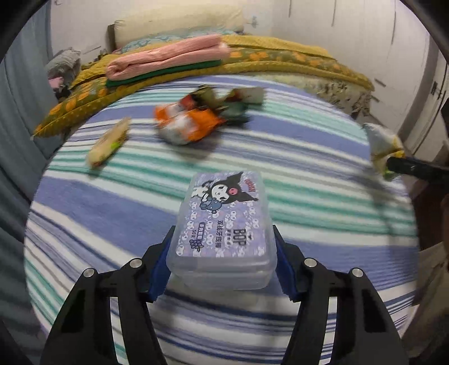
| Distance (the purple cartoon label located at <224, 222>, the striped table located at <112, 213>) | 13 cm |
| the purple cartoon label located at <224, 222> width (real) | 5 cm |
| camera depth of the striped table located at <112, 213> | 15 cm |
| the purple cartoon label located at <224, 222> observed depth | 10 cm |
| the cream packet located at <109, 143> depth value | 19 cm |
